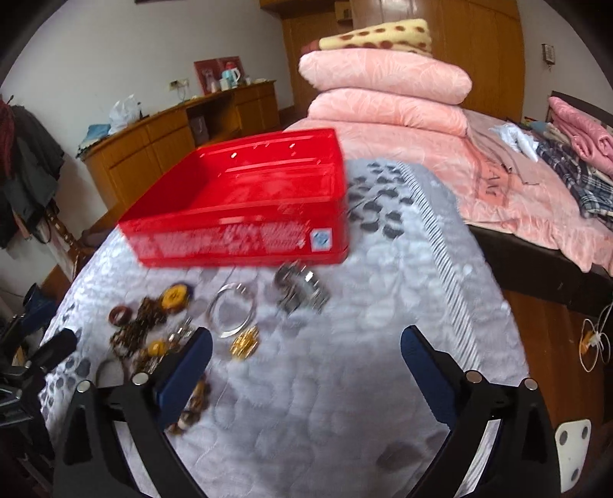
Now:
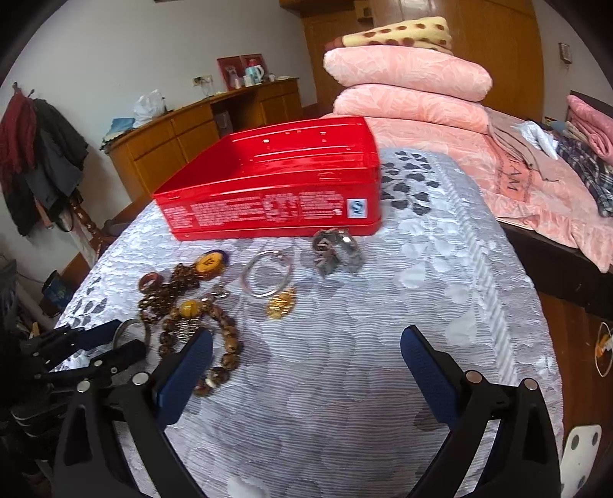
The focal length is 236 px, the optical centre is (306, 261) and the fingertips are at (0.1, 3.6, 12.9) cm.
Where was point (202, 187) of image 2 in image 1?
[164, 217]
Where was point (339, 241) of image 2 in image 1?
[302, 278]
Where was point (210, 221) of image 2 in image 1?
[174, 250]
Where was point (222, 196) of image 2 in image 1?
[184, 227]
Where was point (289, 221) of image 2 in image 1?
[252, 252]
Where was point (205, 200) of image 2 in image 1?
[167, 231]
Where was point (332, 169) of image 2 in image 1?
[293, 201]
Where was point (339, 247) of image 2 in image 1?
[302, 284]
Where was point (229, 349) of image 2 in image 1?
[197, 392]
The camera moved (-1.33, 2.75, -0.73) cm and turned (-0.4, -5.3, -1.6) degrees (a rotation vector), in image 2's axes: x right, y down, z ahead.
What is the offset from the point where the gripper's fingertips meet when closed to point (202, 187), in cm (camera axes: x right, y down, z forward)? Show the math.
In image 1: (164, 217)
Lens distortion: too large to triangulate
Estimated depth ≈ 20.3 cm
Right of the camera ≈ -9.9 cm
Down from the camera ≈ -7.1 cm
From the fingertips = (right, down, depth) - fingertips = (-9.9, -7.1, 20.3) - (0.1, 3.6, 12.9) = (-10.0, -10.7, 7.4) cm
If I closed now, would that point be between the fingertips? no
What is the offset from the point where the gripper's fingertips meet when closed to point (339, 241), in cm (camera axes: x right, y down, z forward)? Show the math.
In image 1: (302, 278)
Lens distortion: small
Without the rotation = (302, 278) rotated by (0.4, 5.3, 1.6) degrees = (323, 277)
Shift in y = 277 - 241 = 36 px
Pixels from centre = 277 - 261 = 16 px
Depth = (focal length · move down - pixels from centre · move ahead) / shift = (236 · 2.75 - 16 · (-0.73)) / 36 = (649 - (-11.68)) / 36 = 660.68 / 36 = 18.4 cm
Right of the camera = (x - centre x) · depth / focal length = (339 - 306) · 18.4 / 236 = 2.6 cm
Down from the camera = (y - centre y) · depth / focal length = (241 - 261) · 18.4 / 236 = -1.6 cm
From the fingertips = (right, down, depth) - fingertips = (2.6, -1.6, 18.4) - (0.1, 3.6, 12.9) = (2.5, -5.2, 5.5) cm
If I closed now, would that point be between the fingertips? no
